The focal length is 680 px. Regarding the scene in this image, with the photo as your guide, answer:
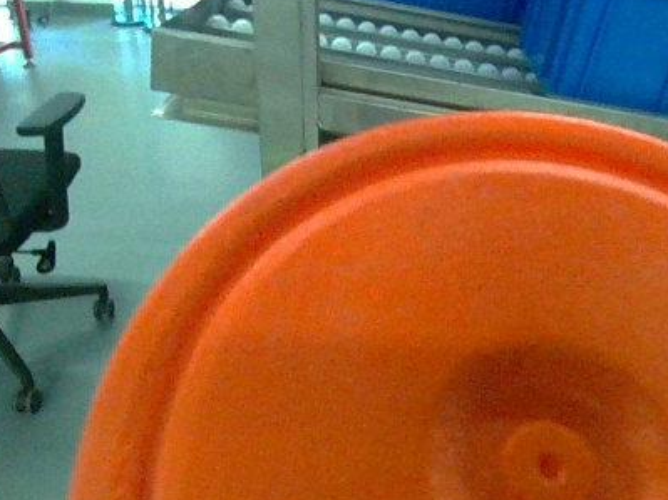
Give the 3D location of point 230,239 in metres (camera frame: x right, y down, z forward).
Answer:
(-0.013, -0.001, 0.084)

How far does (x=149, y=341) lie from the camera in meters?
0.080

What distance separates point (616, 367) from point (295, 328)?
38 mm

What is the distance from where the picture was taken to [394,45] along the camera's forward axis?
1035 mm

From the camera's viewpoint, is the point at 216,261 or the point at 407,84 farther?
the point at 407,84

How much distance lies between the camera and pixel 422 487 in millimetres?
76

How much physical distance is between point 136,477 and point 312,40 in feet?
2.211

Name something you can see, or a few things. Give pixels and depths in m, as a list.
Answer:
- orange disc (503, 393): 0.081 m

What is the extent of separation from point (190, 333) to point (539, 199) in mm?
44

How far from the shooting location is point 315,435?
7.7 centimetres

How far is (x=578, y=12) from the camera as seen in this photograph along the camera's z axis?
772 millimetres

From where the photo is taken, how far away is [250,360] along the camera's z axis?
7.9 cm

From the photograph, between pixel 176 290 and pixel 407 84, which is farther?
pixel 407 84

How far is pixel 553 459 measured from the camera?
7.9 centimetres

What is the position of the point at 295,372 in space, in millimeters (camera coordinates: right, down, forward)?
(-4, 14, 78)

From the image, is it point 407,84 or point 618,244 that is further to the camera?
point 407,84

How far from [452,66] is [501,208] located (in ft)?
3.173

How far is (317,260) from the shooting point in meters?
0.082
